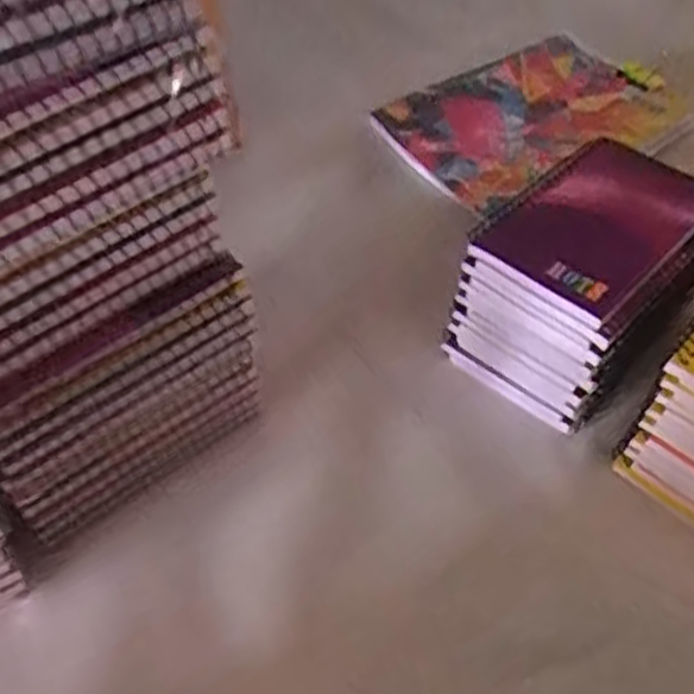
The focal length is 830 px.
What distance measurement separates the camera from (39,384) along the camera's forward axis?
330 millimetres

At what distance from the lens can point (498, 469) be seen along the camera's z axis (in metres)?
0.43

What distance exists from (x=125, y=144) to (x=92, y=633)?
21.7cm

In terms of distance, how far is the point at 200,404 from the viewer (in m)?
0.41

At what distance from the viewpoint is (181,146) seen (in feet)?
1.00

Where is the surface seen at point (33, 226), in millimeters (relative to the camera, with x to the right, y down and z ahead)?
(-105, -40, 281)

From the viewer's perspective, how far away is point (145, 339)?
13.94 inches

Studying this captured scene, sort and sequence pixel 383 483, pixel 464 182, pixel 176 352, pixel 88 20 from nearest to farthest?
pixel 88 20
pixel 176 352
pixel 383 483
pixel 464 182

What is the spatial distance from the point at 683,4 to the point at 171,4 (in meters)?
0.54

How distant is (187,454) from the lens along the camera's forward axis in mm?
427

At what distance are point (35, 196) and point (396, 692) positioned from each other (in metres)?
0.25

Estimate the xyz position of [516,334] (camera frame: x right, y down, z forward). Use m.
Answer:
(0.090, -0.007, 0.438)

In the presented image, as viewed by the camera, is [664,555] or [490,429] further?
[490,429]

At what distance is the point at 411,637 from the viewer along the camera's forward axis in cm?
37.0

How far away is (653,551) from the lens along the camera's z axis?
0.40 metres

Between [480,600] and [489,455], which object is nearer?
[480,600]

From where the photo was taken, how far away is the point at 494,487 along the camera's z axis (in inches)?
16.71

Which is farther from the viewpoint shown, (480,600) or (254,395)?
(254,395)

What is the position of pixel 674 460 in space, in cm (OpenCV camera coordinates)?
(16.0, 5.5, 39.9)

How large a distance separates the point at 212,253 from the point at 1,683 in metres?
0.21

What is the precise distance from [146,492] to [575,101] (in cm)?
40.2

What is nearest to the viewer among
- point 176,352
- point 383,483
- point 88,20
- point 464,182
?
point 88,20

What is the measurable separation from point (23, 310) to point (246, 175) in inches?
10.92
